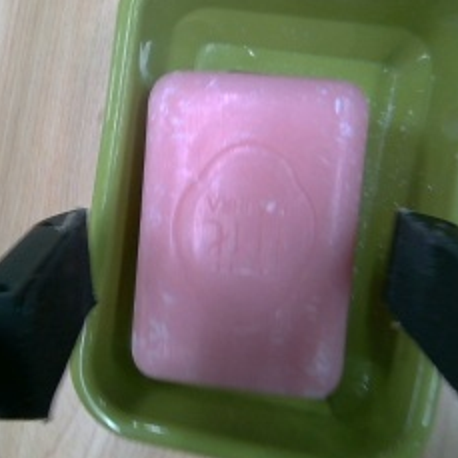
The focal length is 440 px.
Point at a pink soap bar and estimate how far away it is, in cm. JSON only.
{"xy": [257, 137], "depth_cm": 10.5}
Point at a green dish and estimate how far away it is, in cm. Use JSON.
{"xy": [419, 45], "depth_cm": 12.1}
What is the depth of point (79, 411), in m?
0.153
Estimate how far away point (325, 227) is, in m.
0.104
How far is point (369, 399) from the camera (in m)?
0.119
